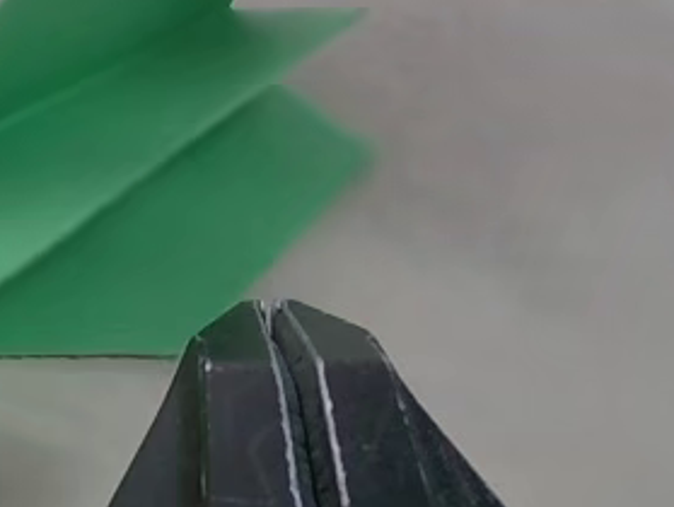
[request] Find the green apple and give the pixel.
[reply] I'd need a view that shows the green apple, and this one doesn't.
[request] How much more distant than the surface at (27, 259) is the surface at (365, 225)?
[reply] 49 mm
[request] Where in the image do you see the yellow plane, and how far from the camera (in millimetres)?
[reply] I can't answer that: there isn't a yellow plane in the photo.
